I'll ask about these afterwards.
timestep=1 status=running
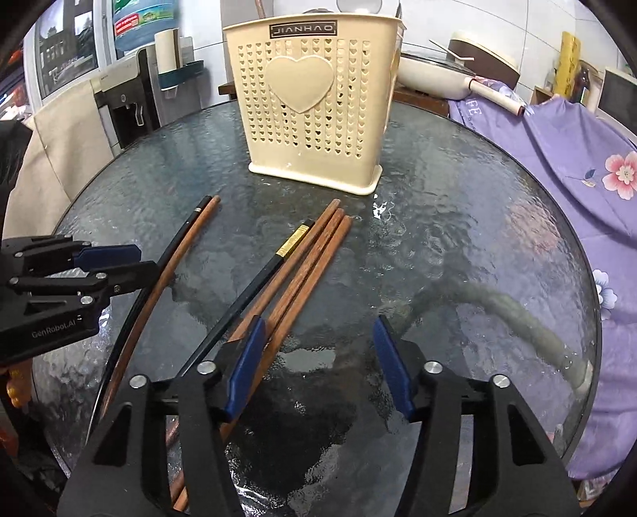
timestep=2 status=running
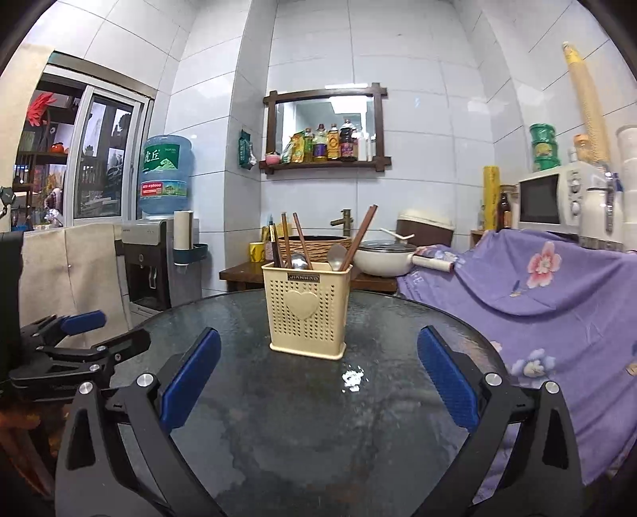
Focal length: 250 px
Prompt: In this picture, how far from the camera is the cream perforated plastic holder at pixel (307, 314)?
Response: around 39.3 centimeters

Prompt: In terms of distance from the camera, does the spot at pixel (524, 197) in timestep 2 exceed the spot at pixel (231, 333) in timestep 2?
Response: yes

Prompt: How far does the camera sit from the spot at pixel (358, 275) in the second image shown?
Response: around 102.6 centimeters

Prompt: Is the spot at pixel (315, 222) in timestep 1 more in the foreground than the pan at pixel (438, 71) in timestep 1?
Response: yes

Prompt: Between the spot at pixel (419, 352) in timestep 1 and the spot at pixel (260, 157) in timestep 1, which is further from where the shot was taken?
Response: the spot at pixel (260, 157) in timestep 1

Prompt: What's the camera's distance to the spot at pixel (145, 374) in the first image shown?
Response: around 11.1 centimeters

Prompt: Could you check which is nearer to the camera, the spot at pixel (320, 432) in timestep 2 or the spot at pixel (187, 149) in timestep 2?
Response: the spot at pixel (320, 432) in timestep 2

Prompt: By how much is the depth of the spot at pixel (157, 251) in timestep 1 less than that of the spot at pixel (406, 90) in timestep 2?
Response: 102.5 centimeters

